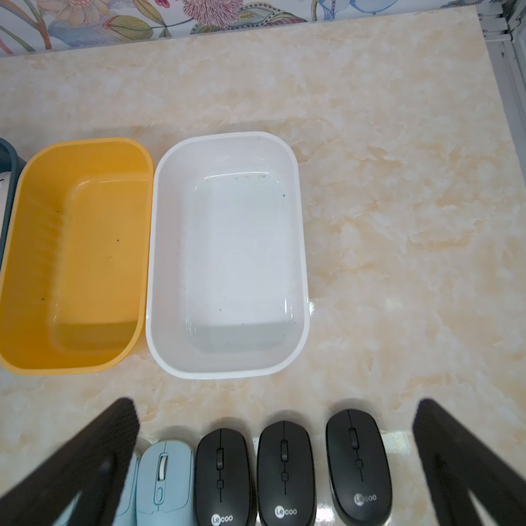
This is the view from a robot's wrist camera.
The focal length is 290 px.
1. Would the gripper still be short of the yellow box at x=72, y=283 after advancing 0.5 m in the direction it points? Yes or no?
No
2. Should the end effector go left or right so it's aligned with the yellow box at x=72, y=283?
left
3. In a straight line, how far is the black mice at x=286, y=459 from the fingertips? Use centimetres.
24.0
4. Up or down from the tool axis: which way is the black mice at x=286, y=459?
down
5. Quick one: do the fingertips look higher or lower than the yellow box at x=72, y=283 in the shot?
Lower
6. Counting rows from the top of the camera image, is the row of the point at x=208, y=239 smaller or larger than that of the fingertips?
Smaller
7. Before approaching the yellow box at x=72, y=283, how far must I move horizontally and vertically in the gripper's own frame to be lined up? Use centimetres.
left 26.0 / down 11.2
